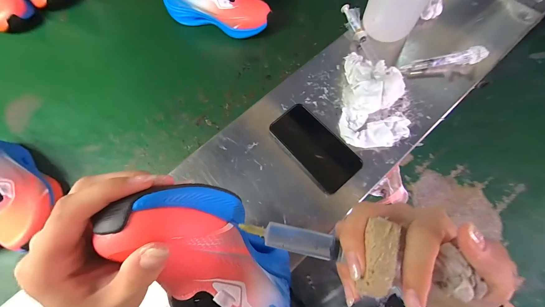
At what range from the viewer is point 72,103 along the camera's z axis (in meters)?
0.467

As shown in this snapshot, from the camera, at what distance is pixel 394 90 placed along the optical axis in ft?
1.161

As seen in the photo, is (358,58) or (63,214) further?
(358,58)

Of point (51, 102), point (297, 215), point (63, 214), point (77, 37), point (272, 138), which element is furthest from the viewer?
point (77, 37)

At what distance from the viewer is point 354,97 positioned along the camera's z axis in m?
0.383

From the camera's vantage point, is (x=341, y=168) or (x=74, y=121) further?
(x=74, y=121)

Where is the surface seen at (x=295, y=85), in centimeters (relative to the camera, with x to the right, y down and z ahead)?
(4.2, -12.5, 42.5)

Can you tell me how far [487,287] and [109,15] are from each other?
80.0 cm

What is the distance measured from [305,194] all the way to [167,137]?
27.5cm

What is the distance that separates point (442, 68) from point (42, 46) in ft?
2.750

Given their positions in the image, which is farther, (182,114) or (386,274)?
(182,114)

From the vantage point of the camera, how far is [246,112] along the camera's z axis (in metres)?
0.418

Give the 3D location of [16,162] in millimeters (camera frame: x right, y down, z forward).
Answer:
(-440, 15, 402)

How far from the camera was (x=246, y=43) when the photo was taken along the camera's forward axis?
516 millimetres

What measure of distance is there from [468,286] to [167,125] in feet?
1.503

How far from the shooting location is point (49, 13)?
56.2cm

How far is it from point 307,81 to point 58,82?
523 millimetres

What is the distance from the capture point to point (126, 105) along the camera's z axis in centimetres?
46.3

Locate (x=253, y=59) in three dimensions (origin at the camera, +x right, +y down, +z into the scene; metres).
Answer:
(-0.040, -0.197, 0.491)

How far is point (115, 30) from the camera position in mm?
560

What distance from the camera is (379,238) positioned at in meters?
0.139

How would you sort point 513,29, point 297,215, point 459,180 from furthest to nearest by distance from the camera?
1. point 459,180
2. point 513,29
3. point 297,215
